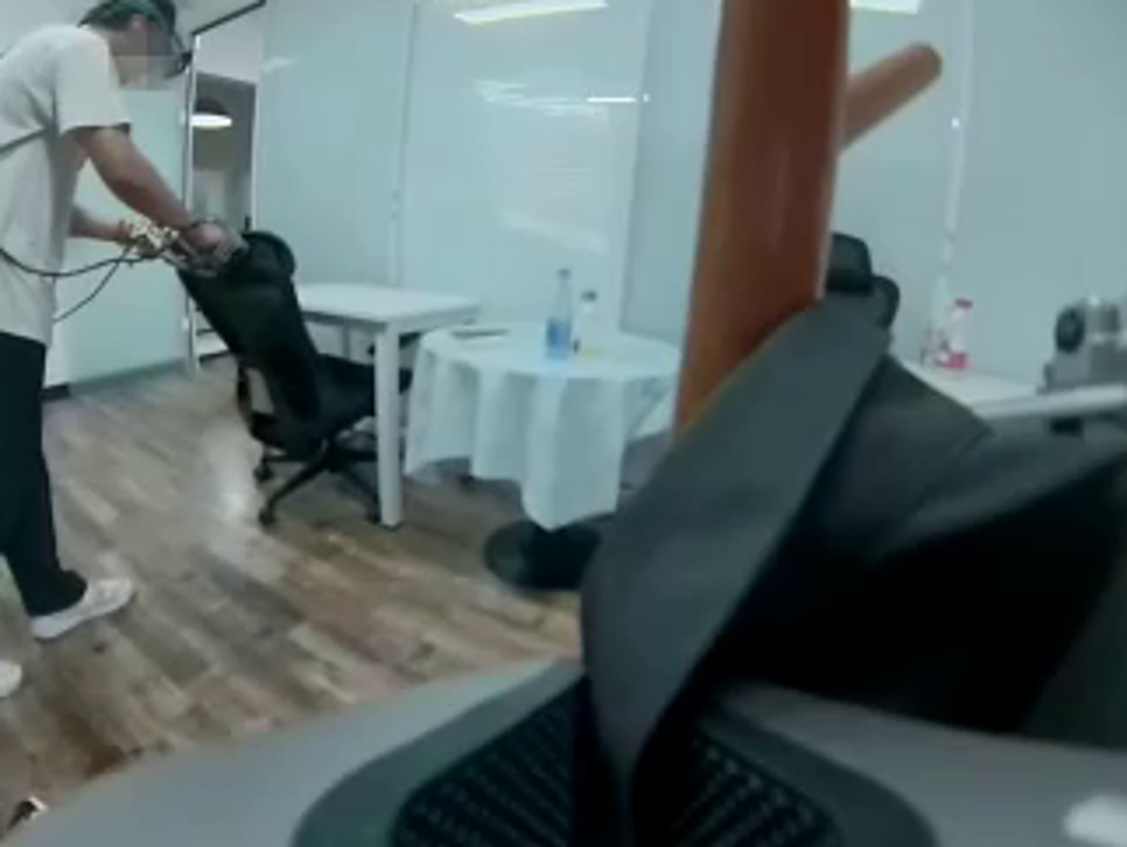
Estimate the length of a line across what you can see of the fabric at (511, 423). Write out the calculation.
Real size ≈ 56.6 cm
Edge pixels: (412, 413), (635, 437)
Apparent size = √((635 − 412)² + (437 − 413)²) = 224 px
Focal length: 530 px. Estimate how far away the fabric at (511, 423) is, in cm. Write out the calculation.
Depth = focal length × real size ÷ apparent size = 530 × 56.6 ÷ 224 = 133.9 cm
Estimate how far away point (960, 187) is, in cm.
148.8
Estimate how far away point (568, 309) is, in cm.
135.0
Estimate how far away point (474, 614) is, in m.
1.448
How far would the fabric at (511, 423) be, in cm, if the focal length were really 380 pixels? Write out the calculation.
Depth = focal length × real size ÷ apparent size = 380 × 56.6 ÷ 224 = 96.0 cm
